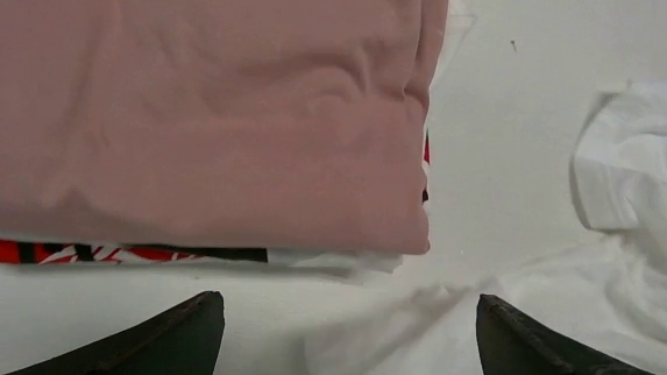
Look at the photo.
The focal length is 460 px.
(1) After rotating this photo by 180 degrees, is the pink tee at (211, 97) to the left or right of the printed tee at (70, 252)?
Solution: Left.
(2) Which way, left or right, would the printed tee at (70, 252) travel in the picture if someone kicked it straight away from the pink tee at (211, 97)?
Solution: Left.
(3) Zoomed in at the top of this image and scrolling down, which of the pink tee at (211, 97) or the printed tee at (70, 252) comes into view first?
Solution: The pink tee.
